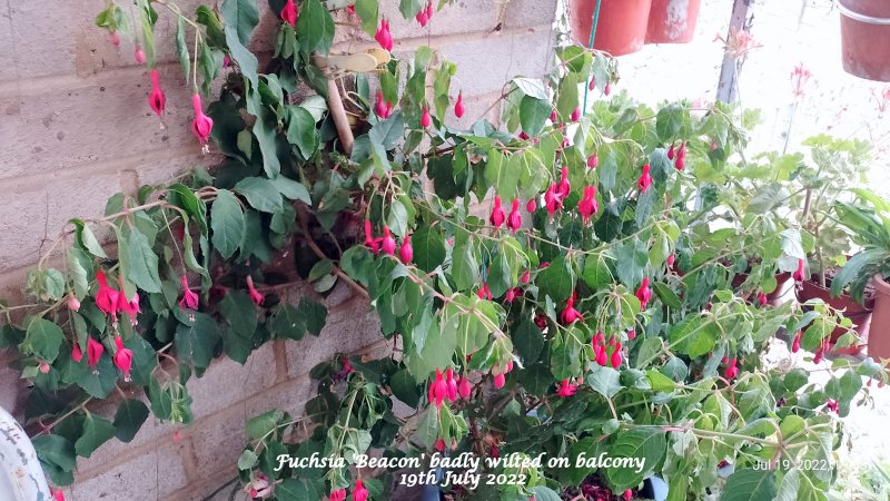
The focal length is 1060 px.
Query: Calculate the distance from the pink fuchsia flower at 200,121 to the green leaf at 227,223. Give it in inches.
Result: It comes to 3.1 inches.
Query: Pixel 244,381 and the green leaf at 227,223: which of them is farther from the lens?
Result: My answer is pixel 244,381.
Query: If I'm looking through this camera, how far away is the pink fuchsia flower at 200,121 in inches?
Result: Maybe 29.6 inches.
Query: I'd like the distance from the camera to pixel 109,323. Give it in inches.
Result: Maybe 31.0 inches.
Query: I'd like the distance from the camera to pixel 523,23. Give it in inches.
Result: The camera is 43.5 inches from pixel 523,23.
Query: Range to pixel 307,231 in inches?
Result: 37.9 inches or so.
